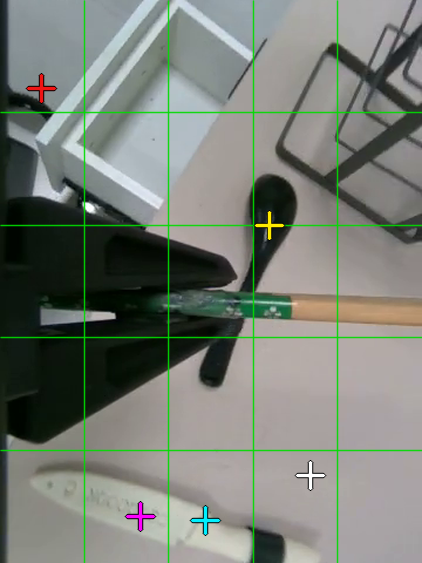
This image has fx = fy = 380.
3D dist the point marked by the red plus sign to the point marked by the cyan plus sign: 109.5 centimeters.
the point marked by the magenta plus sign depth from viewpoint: 24.6 centimeters.
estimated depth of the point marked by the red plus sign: 99.2 centimeters.
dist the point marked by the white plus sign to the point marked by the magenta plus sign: 13.1 centimeters.
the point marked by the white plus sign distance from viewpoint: 29.5 centimeters.
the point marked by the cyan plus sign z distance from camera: 25.8 centimeters.
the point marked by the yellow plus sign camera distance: 27.1 centimeters.
